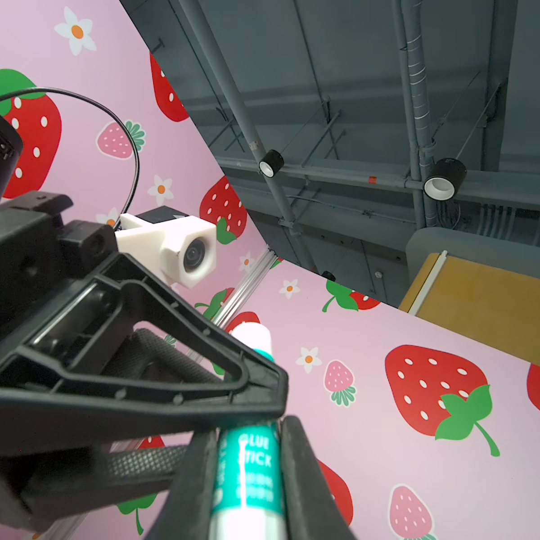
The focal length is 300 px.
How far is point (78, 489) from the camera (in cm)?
9.0
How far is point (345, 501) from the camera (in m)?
0.533
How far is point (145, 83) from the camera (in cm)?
59.0
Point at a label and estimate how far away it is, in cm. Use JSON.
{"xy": [247, 467], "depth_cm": 7.5}
